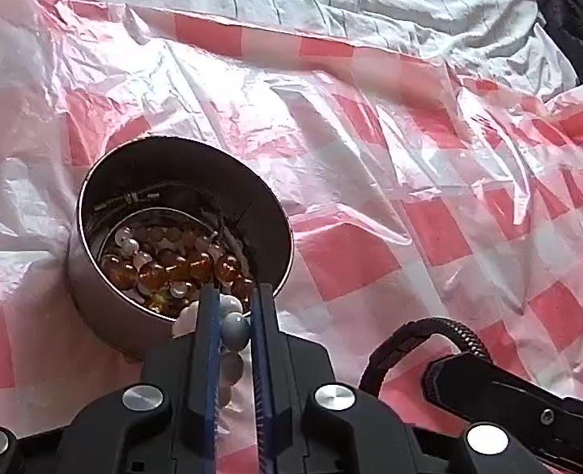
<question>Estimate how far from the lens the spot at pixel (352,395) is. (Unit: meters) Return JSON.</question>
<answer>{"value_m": 0.09}</answer>
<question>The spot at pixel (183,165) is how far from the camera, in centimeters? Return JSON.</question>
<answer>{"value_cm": 25}</answer>
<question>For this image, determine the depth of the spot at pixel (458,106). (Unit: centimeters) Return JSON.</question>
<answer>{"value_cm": 54}</answer>
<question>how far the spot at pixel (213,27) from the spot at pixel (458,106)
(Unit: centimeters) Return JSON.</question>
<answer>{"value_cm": 31}</answer>
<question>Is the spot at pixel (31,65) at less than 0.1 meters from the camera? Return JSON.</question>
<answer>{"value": false}</answer>
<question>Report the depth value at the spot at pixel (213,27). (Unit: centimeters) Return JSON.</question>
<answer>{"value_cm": 38}</answer>
